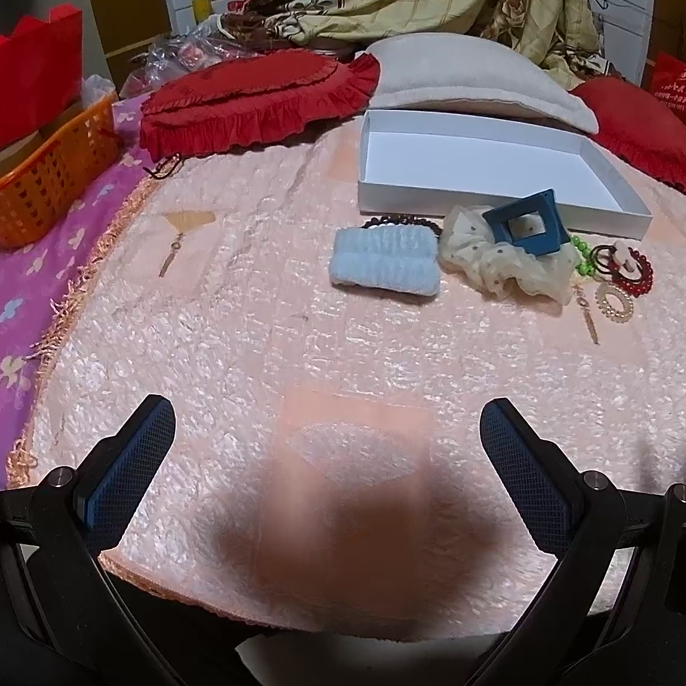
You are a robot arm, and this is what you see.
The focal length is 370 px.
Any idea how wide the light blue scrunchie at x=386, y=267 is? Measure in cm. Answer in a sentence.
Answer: The breadth of the light blue scrunchie at x=386, y=267 is about 5.0 cm.
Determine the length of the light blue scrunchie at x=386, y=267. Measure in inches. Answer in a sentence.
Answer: In the real world, the longest dimension of the light blue scrunchie at x=386, y=267 is about 3.1 in.
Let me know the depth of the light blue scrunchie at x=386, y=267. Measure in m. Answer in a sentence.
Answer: The camera is separated from the light blue scrunchie at x=386, y=267 by 0.262 m.
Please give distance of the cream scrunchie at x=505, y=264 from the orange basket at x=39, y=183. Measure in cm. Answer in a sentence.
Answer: The distance of the cream scrunchie at x=505, y=264 from the orange basket at x=39, y=183 is about 54.8 cm.
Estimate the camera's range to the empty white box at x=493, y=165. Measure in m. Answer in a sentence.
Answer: The range from the camera to the empty white box at x=493, y=165 is 0.398 m.
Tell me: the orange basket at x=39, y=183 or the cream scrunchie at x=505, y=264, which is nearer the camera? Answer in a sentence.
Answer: Measured from the camera, the closer of the orange basket at x=39, y=183 and the cream scrunchie at x=505, y=264 is the cream scrunchie.
